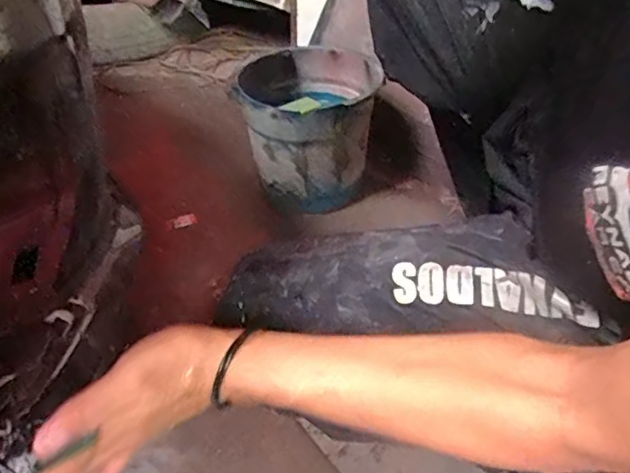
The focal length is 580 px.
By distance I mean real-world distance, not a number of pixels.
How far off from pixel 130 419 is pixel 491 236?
0.312 m

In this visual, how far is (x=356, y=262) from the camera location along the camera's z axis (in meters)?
0.485

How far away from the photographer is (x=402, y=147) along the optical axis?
1130 mm

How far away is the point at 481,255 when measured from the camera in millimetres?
461

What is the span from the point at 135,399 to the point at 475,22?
500 millimetres

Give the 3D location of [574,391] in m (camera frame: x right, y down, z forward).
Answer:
(0.143, 0.085, 0.319)

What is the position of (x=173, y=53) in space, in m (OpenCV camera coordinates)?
(-0.426, -0.551, 1.746)

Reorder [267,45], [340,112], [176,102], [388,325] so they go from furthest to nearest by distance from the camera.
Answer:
[267,45]
[176,102]
[340,112]
[388,325]

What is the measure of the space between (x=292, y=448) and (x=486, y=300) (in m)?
0.362

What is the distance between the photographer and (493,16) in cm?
60.2

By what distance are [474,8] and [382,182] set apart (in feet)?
1.738

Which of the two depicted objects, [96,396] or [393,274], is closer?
[96,396]

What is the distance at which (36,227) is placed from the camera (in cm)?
46.2

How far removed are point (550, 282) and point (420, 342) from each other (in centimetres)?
10.8

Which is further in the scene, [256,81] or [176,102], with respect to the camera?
[176,102]

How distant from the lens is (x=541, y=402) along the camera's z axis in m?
0.324

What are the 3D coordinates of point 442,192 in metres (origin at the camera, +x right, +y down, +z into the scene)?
(0.243, -0.084, 1.106)

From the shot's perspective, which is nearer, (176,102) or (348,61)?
(348,61)

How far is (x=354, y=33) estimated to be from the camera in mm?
1229

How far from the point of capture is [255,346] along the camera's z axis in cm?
39.9

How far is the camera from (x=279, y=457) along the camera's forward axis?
68.1cm

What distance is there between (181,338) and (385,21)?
0.485 m

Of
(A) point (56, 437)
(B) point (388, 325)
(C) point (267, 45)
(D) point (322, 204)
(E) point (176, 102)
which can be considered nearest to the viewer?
(A) point (56, 437)
